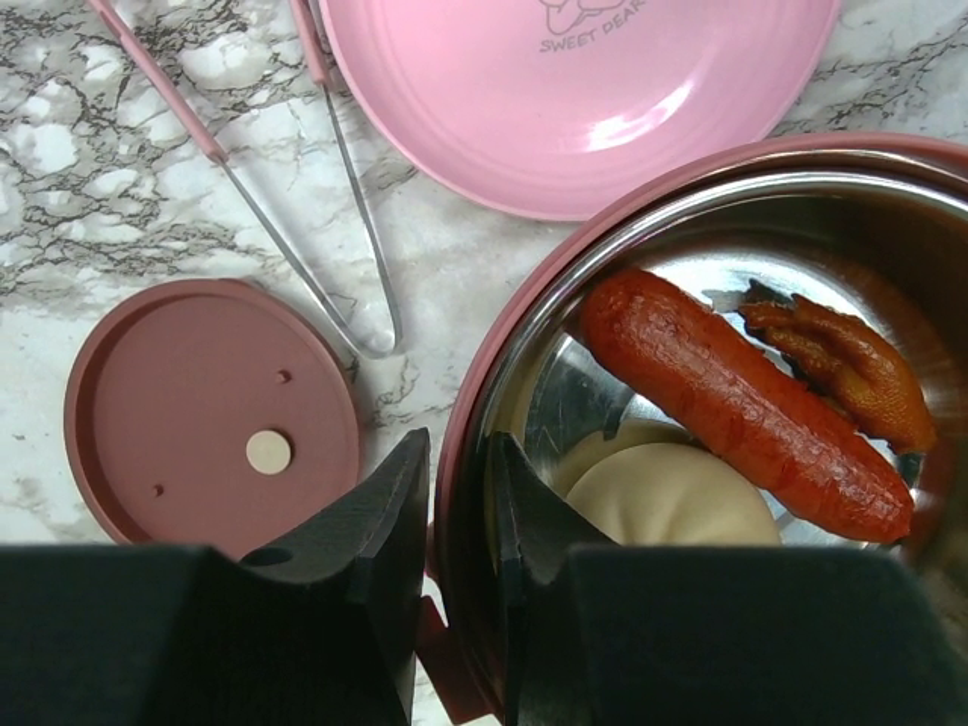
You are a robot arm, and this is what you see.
To centre the red sausage in a zoomed-in view, which direction should the image itself be dragged, right or left? Answer: left
If a tool sweeps the maroon lid leftward in the camera image, does the maroon lid get closer to the red sausage? Answer: no
To protect a centred gripper from the maroon lid, on which side should a bumper pad go, right or left? Answer: left
Considering only the red sausage and the maroon lid, is the red sausage in the background or the foreground? Answer: the foreground
